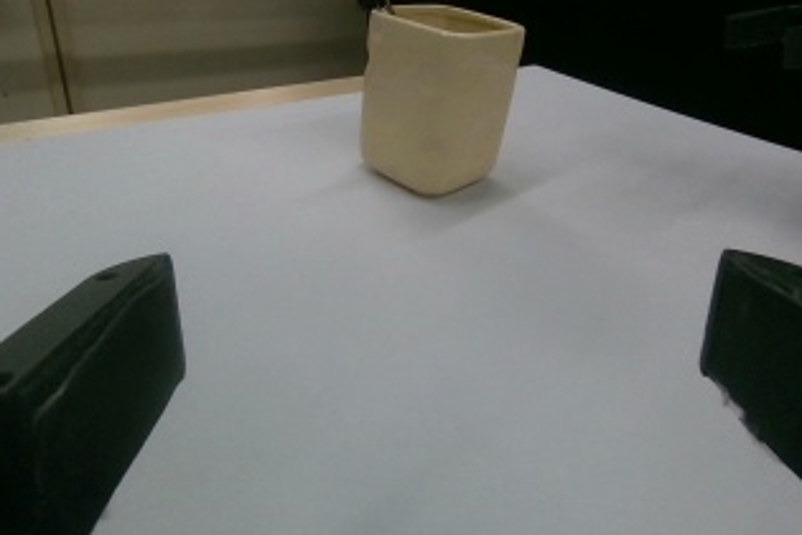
The distance from the camera to the cup is 12.8 in.
The width across the cup works out to 3.8 in.
